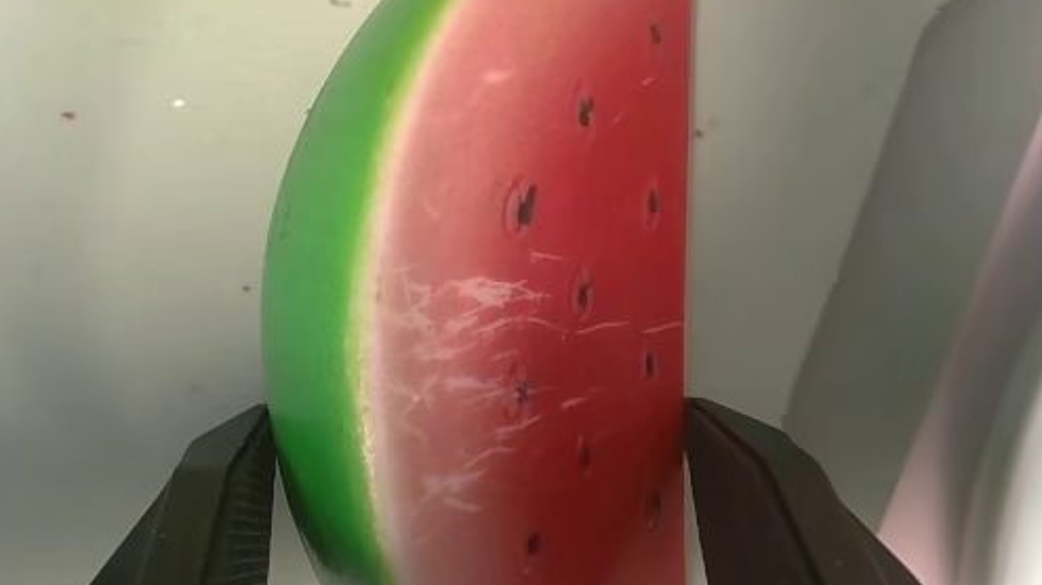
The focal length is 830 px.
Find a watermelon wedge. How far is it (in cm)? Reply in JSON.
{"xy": [476, 264], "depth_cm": 9.8}
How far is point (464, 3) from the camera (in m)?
0.095
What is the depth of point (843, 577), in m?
0.089
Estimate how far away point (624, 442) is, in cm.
11.7
